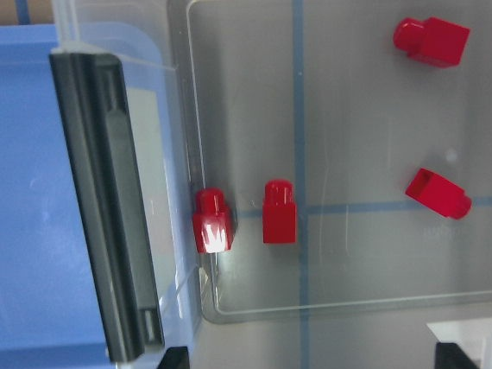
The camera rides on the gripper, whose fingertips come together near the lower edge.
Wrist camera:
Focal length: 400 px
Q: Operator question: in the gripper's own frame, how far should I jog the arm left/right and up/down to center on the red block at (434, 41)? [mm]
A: 118 millimeters to the right; 178 millimeters up
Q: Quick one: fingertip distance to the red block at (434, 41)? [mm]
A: 293 millimeters
